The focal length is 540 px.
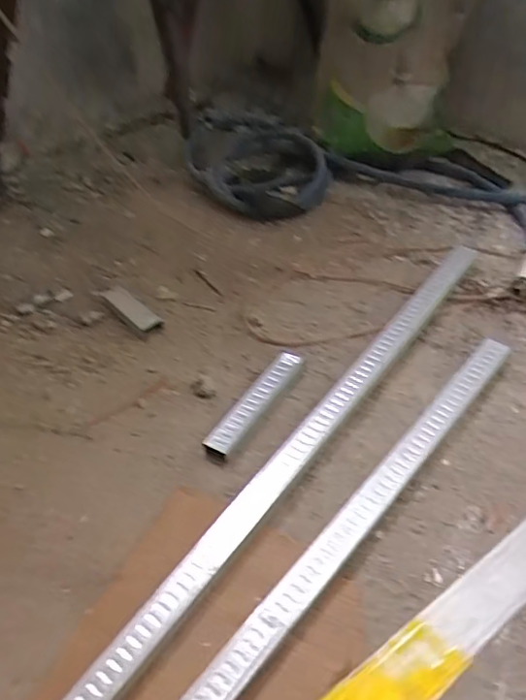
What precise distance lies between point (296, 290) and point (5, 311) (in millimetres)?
462

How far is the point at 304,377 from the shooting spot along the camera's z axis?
75.4 cm

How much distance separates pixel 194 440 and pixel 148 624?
0.23 m

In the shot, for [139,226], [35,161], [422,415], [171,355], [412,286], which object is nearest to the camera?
[422,415]

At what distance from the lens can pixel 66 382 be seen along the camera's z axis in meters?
0.76

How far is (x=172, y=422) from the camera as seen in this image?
0.71 metres

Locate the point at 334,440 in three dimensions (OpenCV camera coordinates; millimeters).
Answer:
(89, 113, 676)

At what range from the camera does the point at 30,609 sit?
21.63 inches

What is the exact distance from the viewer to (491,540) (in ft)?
1.91

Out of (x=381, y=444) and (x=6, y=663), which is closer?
(x=6, y=663)

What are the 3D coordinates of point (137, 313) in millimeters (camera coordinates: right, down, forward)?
(-192, -56, 833)

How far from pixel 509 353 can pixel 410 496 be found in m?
0.28

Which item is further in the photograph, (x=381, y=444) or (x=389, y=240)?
(x=389, y=240)

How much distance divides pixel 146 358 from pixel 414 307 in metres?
0.40

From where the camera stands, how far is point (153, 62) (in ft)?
4.04

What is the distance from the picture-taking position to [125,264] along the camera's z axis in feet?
3.07

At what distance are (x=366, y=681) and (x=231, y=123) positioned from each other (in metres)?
1.15

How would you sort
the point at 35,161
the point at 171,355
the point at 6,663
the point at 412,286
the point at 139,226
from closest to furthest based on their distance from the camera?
the point at 6,663 < the point at 171,355 < the point at 412,286 < the point at 139,226 < the point at 35,161

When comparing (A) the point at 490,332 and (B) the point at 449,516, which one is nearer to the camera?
(B) the point at 449,516

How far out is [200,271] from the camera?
928mm

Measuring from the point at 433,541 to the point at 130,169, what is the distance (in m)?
0.95

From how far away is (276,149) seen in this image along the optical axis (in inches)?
44.59

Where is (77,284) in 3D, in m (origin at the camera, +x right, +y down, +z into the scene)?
(-0.306, -0.108, 0.896)
